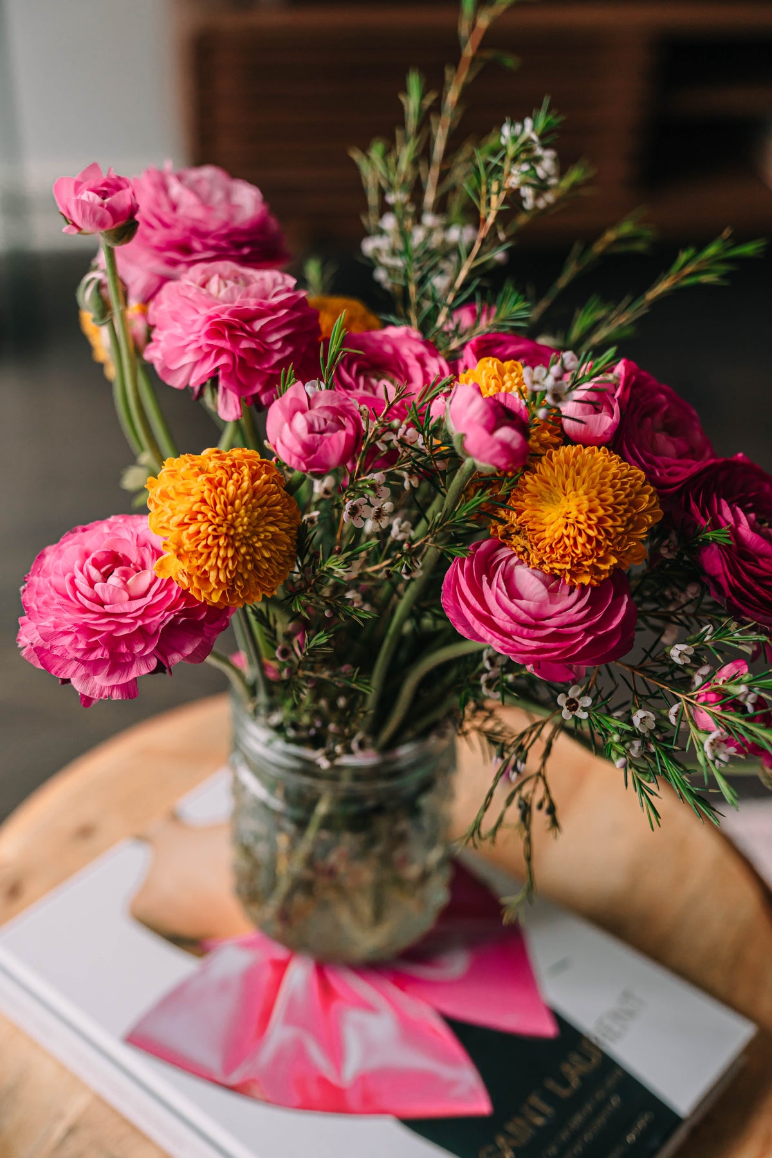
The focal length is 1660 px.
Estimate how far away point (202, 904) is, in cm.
78.6
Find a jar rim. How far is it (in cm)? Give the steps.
Position in the image: (347, 763)
Opposite edges: (236, 747), (433, 761)
Size in the image = sqrt((433 - 236)^2 + (761 - 747)^2) = 197 px
Physical size: about 7.9 cm
Depth = focal length * physical size / size in the image = 1660 * 7.9 / 197 = 66.6 cm
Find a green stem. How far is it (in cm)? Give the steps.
Position in the image: (411, 597)
Opposite edges: (363, 727), (469, 459)
Size in the image = sqrt((469 - 363)^2 + (727 - 459)^2) = 288 px
Physical size: about 10.4 cm
Depth = focal length * physical size / size in the image = 1660 * 10.4 / 288 = 59.9 cm
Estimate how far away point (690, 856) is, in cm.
82.0
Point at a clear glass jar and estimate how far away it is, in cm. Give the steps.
Position in the image: (340, 842)
Opposite edges: (231, 761), (437, 911)
Size in the image = sqrt((437 - 231)^2 + (911 - 761)^2) = 255 px
Physical size: about 10.8 cm
Depth = focal length * physical size / size in the image = 1660 * 10.8 / 255 = 70.3 cm
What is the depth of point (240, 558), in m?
0.517
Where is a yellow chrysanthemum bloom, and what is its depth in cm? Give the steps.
Position in the image: (580, 514)
Opposite edges: (492, 529), (656, 502)
Size in the image = sqrt((656 - 492)^2 + (529 - 502)^2) = 166 px
Physical size: about 5.3 cm
Depth = focal length * physical size / size in the image = 1660 * 5.3 / 166 = 53.0 cm
